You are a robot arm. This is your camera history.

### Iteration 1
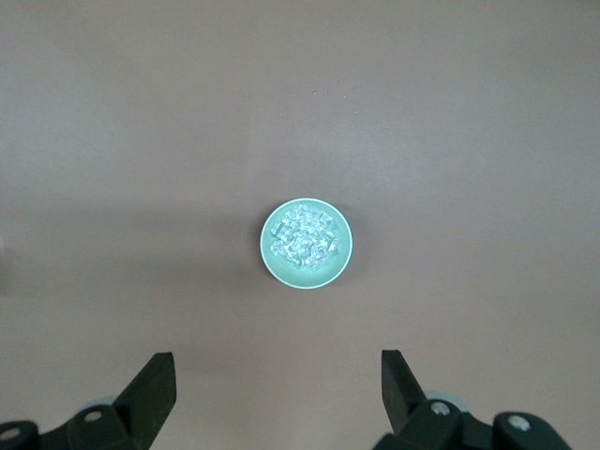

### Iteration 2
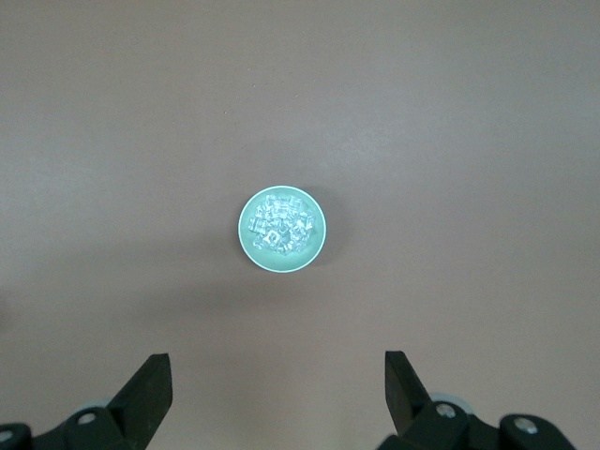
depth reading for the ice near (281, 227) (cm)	59.4
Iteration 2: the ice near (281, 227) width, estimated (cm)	10.5
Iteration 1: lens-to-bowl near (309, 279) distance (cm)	56.9
